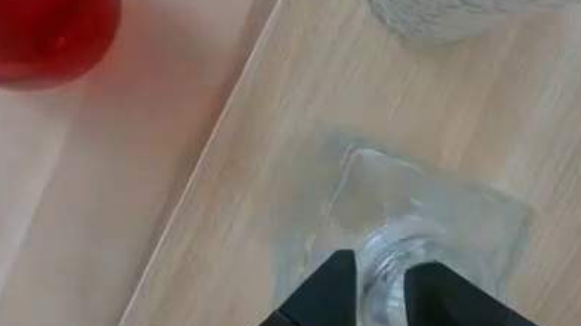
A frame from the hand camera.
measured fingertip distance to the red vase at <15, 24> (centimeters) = 12.9
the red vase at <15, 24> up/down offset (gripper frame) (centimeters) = up 5.3
